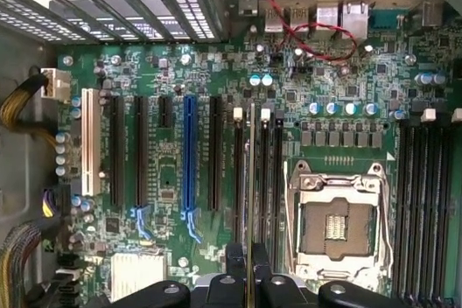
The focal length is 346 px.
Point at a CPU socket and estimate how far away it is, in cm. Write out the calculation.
Position in the image: (337, 226)
Edge pixels: (296, 225), (387, 225)
Apparent size = 387 - 296 = 91 px
True size ≈ 7.0 cm
Distance = focal length * true size / apparent size = 346 * 7.0 / 91 = 26.6 cm
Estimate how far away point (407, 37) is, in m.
0.255
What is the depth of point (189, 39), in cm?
26.8
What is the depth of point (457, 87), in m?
0.253
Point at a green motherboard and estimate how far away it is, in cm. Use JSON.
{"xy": [162, 170], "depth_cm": 28.3}
